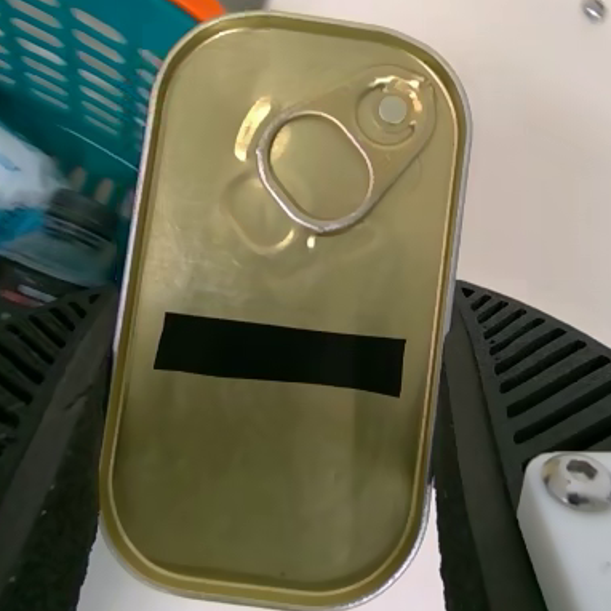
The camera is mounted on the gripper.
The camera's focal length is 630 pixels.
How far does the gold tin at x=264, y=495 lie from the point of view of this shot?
109 millimetres.
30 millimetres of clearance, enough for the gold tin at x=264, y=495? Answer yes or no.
No.
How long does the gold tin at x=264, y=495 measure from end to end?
106 millimetres.
